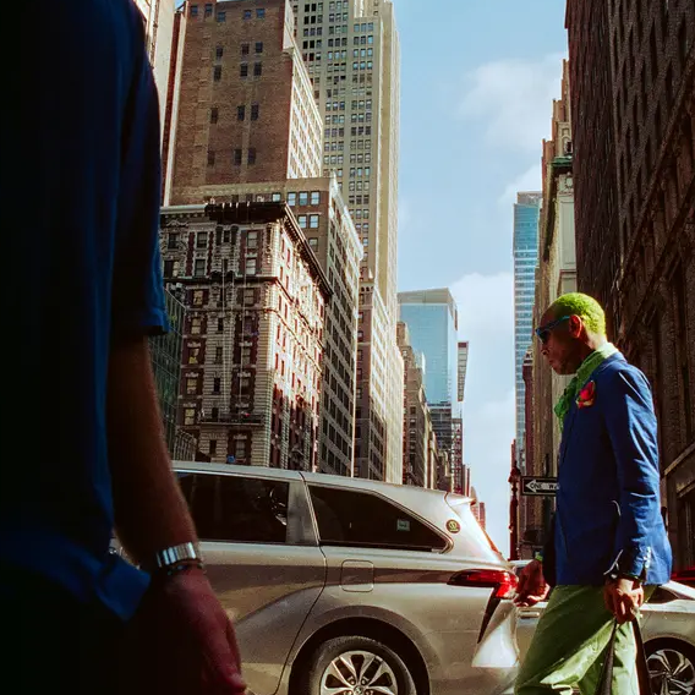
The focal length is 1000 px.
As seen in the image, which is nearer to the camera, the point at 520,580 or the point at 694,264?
the point at 520,580

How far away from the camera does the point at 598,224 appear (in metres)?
61.0

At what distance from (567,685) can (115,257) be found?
2.88 m

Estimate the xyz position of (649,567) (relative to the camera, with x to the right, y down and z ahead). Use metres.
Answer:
(1.14, 0.83, 3.76)

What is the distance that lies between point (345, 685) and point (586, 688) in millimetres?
3329

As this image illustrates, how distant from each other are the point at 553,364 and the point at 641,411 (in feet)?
2.40

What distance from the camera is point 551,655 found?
3.76 m

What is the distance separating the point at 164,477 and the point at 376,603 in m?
5.64

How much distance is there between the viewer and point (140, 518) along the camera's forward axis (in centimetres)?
139

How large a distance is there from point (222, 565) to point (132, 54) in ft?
19.2

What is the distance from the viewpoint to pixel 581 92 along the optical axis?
7725 cm

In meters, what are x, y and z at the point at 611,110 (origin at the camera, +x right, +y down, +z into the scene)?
(14.28, -12.82, 53.97)

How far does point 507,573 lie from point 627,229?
41.4 m

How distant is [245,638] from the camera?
669 centimetres

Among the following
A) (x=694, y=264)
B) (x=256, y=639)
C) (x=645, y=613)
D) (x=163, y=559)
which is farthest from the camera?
(x=694, y=264)

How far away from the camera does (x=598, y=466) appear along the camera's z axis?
4.01m

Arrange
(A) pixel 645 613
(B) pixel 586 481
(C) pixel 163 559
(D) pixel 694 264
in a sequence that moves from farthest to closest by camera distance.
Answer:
(D) pixel 694 264 → (A) pixel 645 613 → (B) pixel 586 481 → (C) pixel 163 559

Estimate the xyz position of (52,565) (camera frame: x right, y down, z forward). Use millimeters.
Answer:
(-320, 237, 1087)

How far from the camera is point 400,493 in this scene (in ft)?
24.0

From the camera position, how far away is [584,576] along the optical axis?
386cm

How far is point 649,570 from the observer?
12.4 ft

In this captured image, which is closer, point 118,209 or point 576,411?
point 118,209

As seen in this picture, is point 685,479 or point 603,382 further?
point 685,479
